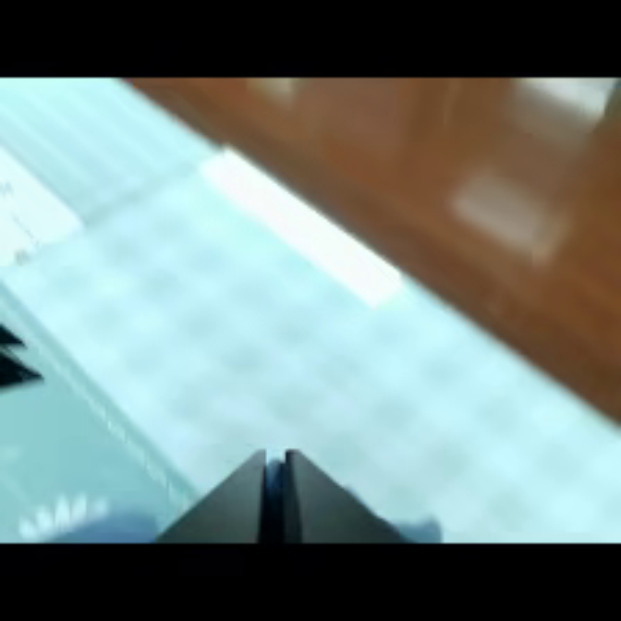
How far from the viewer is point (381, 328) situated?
0.731 meters

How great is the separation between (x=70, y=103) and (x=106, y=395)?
1.667ft

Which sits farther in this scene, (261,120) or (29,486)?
(261,120)

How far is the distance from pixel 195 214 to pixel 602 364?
519 millimetres

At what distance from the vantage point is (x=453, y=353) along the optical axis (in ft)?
2.326

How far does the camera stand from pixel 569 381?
691mm

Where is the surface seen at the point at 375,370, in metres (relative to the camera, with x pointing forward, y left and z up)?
(0.702, -0.117, -0.028)

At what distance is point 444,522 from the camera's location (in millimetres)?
614

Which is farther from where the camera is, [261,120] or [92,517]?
[261,120]

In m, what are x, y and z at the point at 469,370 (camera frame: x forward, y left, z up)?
(0.697, -0.220, -0.028)

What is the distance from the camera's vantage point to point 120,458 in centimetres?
65.8

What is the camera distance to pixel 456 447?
0.652 metres

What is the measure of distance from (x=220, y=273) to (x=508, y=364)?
0.351 m

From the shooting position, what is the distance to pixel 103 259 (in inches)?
31.63

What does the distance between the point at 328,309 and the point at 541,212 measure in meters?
0.267

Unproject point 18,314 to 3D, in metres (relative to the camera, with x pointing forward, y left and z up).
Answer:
(0.763, 0.302, 0.036)

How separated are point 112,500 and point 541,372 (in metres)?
0.476

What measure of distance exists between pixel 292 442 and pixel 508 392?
23.9cm

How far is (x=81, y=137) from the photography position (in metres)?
0.920

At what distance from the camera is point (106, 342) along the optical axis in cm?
73.7
